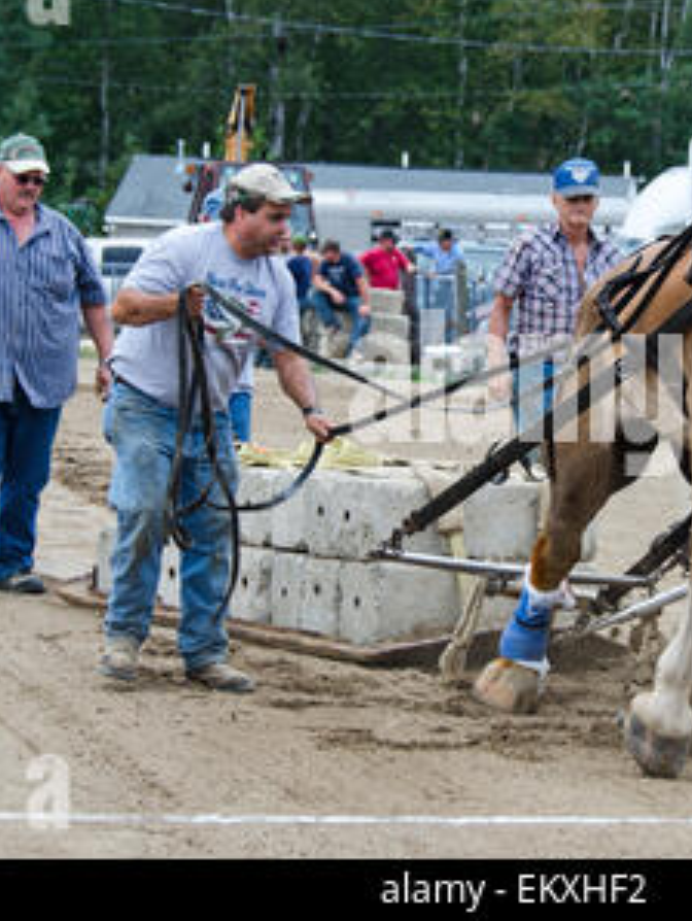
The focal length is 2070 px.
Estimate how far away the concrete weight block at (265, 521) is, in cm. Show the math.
Edges: (266, 466), (266, 545)
Physical size ≈ 32.9 cm
Size in the image = 545 - 466 = 79 px
Distance = focal length * physical size / size in the image = 2070 * 32.9 / 79 = 862.1 cm
